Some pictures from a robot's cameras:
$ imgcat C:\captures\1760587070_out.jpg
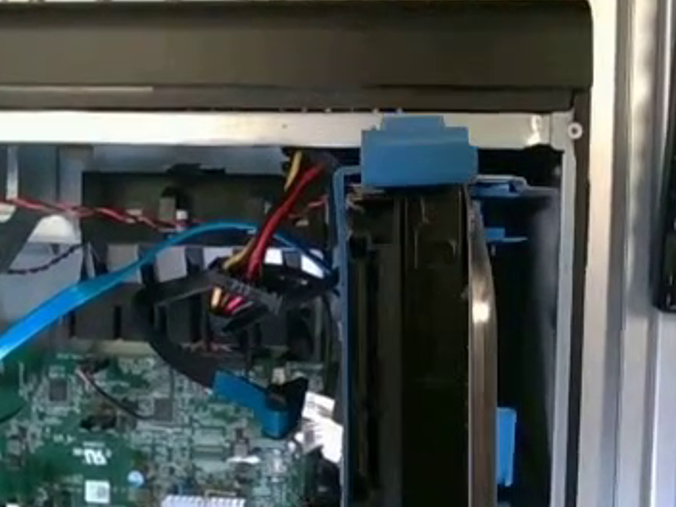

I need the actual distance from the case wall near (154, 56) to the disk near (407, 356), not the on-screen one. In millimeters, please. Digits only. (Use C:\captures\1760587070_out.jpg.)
160
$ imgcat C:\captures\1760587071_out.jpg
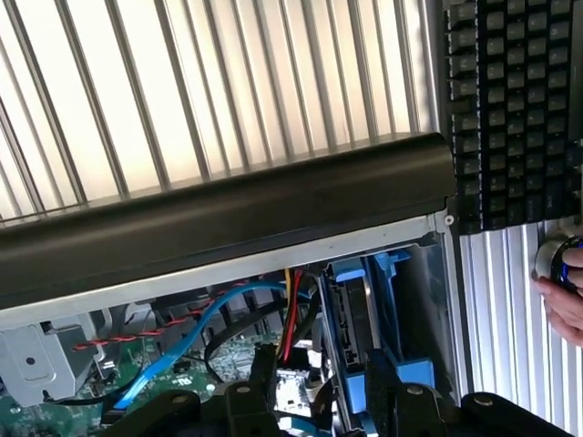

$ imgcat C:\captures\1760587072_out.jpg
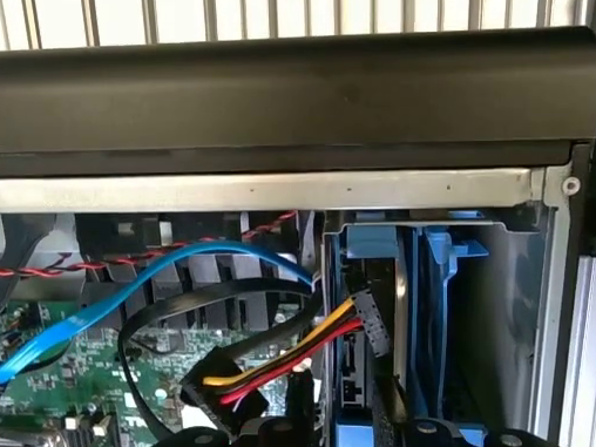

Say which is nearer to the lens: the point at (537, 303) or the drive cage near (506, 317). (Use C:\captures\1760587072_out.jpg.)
point at (537, 303)
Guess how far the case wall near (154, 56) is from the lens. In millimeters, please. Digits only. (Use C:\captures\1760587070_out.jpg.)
244
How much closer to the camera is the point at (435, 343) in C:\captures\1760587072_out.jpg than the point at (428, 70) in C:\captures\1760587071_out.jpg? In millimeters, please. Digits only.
145
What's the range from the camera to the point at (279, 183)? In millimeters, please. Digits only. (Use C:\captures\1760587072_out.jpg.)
133
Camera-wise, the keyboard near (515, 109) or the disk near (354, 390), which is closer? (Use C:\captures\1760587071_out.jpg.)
disk
